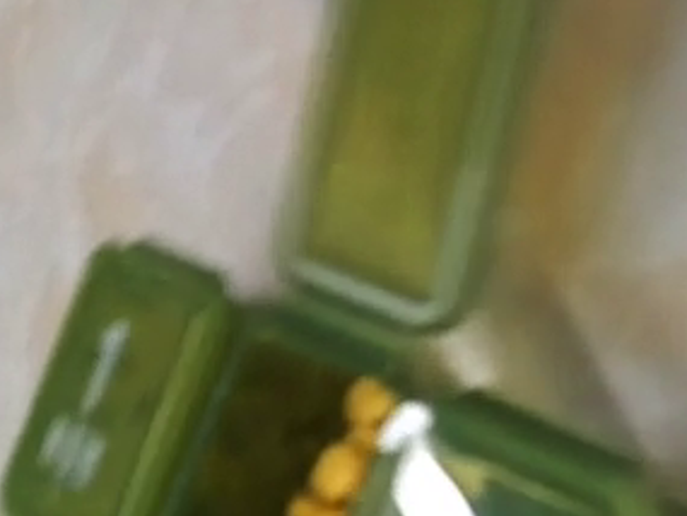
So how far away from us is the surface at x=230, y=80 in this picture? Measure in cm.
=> Roughly 18.8cm from the viewpoint.
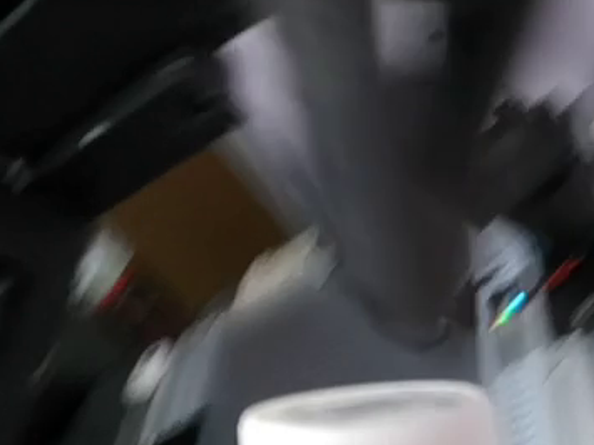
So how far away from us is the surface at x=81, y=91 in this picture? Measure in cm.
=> Roughly 16.3cm from the viewpoint.
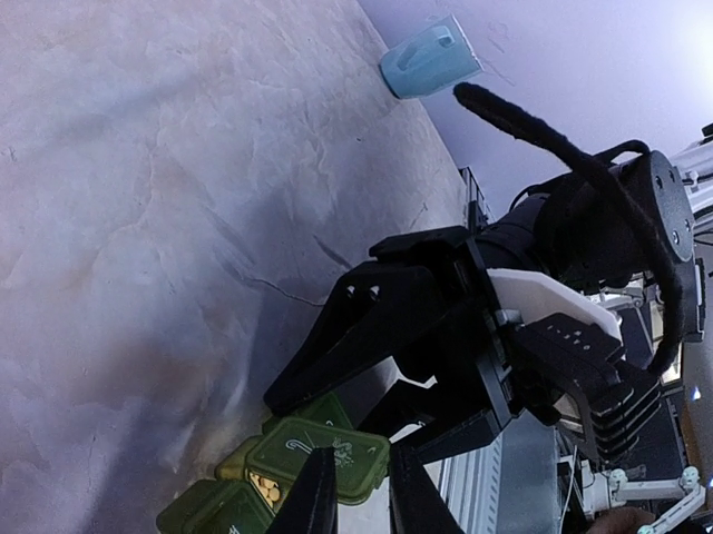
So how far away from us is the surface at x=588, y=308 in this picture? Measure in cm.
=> Roughly 11.1cm from the viewpoint.
